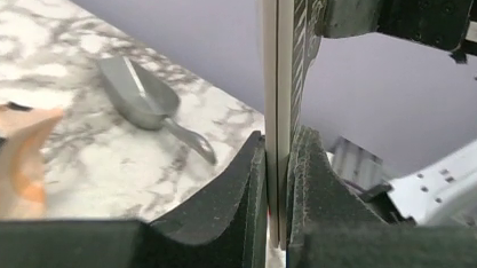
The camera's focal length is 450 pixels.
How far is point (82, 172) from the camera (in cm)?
51.7
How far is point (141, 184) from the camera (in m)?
0.543
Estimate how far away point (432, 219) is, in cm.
47.3
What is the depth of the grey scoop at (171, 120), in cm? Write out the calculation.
True size ≈ 20.9 cm
Edges: (99, 65), (214, 152)
Size in pixels = √((214 - 99)² + (152 - 65)²) = 144 px
Distance = focal length × true size / size in pixels = 450 × 20.9 / 144 = 65.3 cm
